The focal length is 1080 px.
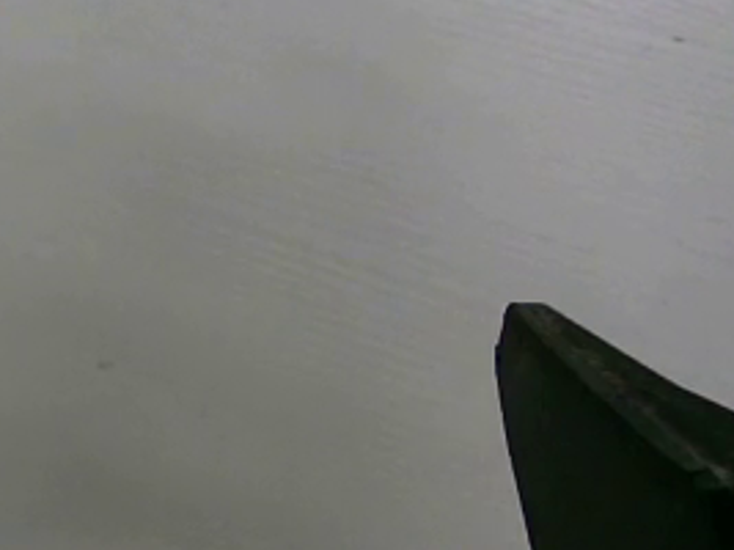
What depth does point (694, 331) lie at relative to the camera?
37.2 cm

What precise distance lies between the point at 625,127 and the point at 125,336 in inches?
7.09

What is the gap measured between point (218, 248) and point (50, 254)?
0.191ft

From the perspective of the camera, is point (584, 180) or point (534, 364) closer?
point (534, 364)

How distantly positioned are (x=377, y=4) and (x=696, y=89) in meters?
0.105

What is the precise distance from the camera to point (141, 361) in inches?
14.57

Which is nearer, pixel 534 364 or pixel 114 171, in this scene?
pixel 534 364

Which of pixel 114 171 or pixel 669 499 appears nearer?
pixel 669 499

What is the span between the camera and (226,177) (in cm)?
35.8

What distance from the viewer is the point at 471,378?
14.72 inches

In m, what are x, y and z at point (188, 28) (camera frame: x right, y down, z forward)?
(-0.059, -0.081, 0.348)

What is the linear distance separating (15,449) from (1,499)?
0.065 ft

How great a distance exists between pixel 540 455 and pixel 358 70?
237 millimetres

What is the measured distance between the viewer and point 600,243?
366mm

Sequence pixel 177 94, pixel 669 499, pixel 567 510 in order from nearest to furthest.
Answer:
pixel 669 499, pixel 567 510, pixel 177 94

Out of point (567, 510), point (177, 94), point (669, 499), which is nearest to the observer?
point (669, 499)

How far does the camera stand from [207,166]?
1.172 feet

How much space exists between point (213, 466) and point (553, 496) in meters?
0.264

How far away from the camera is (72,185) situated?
357 mm

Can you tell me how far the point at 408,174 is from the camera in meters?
0.359

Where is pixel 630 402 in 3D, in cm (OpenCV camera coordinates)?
(2.5, 1.2, 10.8)

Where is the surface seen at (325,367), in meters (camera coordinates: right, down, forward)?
(-0.015, 0.031, 0.372)

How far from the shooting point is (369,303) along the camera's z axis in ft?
1.207
